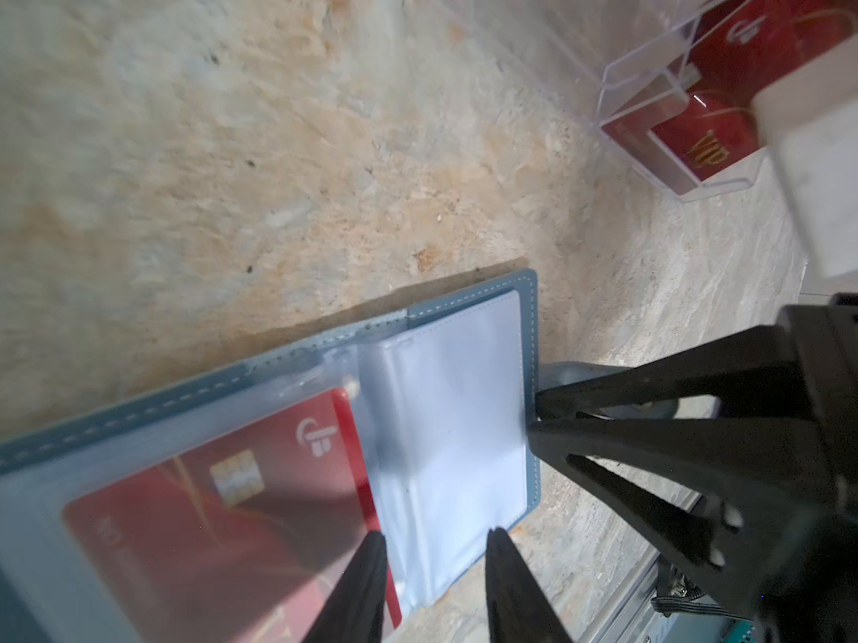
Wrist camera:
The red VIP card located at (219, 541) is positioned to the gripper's left.
